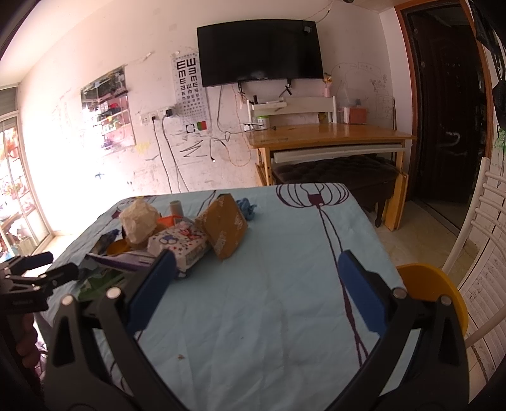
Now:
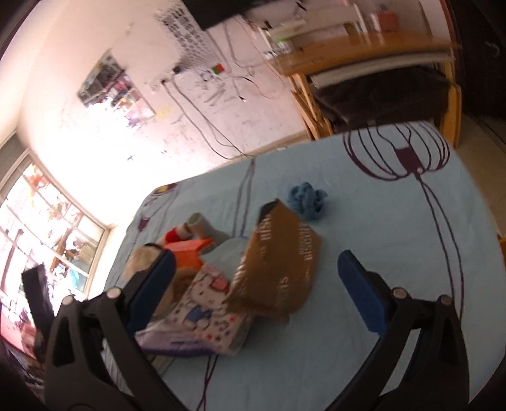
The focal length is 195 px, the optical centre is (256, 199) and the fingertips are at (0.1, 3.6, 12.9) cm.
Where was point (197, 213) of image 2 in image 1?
[176, 200]
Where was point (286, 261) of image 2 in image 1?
[227, 222]
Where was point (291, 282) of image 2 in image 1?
[227, 237]
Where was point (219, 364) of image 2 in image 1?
[168, 288]
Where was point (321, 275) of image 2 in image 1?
[244, 244]
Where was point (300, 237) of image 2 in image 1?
[237, 215]
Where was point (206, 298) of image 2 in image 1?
[175, 234]
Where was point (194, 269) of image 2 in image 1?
[169, 225]
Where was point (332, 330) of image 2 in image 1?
[249, 269]
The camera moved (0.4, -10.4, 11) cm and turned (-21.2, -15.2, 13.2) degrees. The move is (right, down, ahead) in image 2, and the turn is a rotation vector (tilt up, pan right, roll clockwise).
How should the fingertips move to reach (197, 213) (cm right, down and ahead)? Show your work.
Same point in image 1: (176, 200)
Lens distortion: small
With the camera's turn undone = (176, 200) rotated by (21.2, 15.2, -13.2) degrees = (223, 140)
Parallax in y = 140 - 213 = -73 px
Pixels from centre = 140 - 199 = -59 px
Depth = (focal length * move down - pixels from centre * move ahead) / parallax = (195 * (-10.4) - (-59) * 11) / (-73) = (-2028 - (-649)) / (-73) = -1379 / (-73) = 18.9 cm
Right of the camera ~ -5.9 cm
Down from the camera ~ 1.4 cm
From the fingertips = (right, down, depth) - fingertips = (-5.9, 1.4, 18.9) - (0.1, 3.6, 12.9) = (-6.0, -2.2, 6.0) cm
If I closed now, would that point be between the fingertips? no
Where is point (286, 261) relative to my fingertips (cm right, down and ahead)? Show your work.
Same point in image 1: (227, 222)
Lens distortion: small
With the camera's turn undone = (227, 222) rotated by (21.2, 15.2, -13.2) degrees = (277, 149)
Parallax in y = 149 - 261 = -112 px
Pixels from centre = 149 - 199 = -50 px
Depth = (focal length * move down - pixels from centre * move ahead) / parallax = (195 * (-10.4) - (-50) * 11) / (-112) = (-2028 - (-550)) / (-112) = -1478 / (-112) = 13.2 cm
Right of the camera ~ 2.2 cm
Down from the camera ~ 4.4 cm
From the fingertips = (right, down, depth) - fingertips = (2.2, 4.4, 13.2) - (0.1, 3.6, 12.9) = (2.1, 0.8, 0.3) cm
If I closed now, would that point be between the fingertips? maybe
